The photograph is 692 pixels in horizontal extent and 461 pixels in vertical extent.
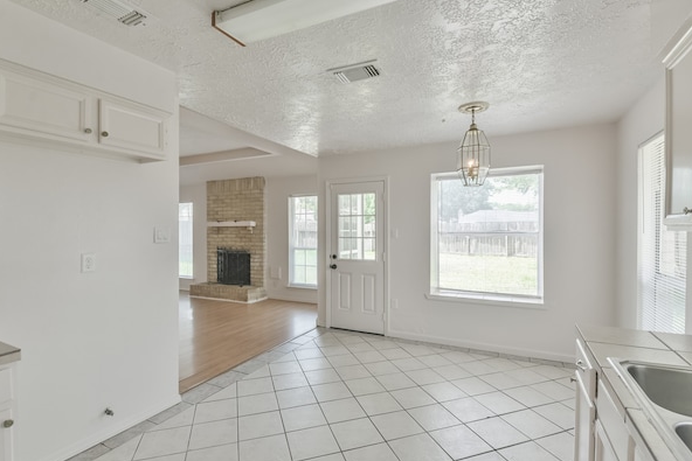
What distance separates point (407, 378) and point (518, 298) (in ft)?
5.30

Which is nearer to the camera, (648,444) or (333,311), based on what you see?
(648,444)

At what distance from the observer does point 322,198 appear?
15.7 feet

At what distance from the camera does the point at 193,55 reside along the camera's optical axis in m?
2.04

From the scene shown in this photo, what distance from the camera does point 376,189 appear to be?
4380mm

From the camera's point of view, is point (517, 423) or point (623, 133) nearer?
point (517, 423)

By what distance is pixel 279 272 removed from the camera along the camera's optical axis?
6807 mm

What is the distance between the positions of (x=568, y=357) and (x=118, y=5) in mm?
4515

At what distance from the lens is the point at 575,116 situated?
3063 mm

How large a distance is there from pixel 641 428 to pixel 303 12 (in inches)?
75.4

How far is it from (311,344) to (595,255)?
10.5ft

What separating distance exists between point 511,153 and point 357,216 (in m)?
1.99

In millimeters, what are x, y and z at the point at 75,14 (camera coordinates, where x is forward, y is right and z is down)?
(1717, -1375, -1099)

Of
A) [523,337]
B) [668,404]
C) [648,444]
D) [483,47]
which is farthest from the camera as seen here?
[523,337]

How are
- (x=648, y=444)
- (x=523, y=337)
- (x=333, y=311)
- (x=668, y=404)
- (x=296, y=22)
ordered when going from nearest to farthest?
(x=648, y=444)
(x=668, y=404)
(x=296, y=22)
(x=523, y=337)
(x=333, y=311)

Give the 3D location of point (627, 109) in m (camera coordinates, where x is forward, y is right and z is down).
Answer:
(2.86, 2.41, -1.04)

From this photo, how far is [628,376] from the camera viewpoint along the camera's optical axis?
1.16m

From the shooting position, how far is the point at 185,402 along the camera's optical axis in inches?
104

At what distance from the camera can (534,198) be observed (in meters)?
3.64

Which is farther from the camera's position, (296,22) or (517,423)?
(517,423)

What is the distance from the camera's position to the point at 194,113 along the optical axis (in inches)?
135

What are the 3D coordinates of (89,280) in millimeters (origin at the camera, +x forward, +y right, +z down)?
(2050, -1557, 305)

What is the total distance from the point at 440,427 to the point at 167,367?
79.8 inches
